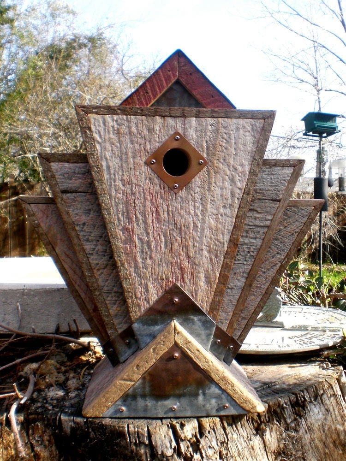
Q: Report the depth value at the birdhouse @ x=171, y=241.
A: ~81.4 cm
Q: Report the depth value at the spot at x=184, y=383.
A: ~82.2 cm
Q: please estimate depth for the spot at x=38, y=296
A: ~111.0 cm
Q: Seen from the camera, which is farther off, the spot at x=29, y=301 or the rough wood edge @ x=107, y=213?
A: the spot at x=29, y=301
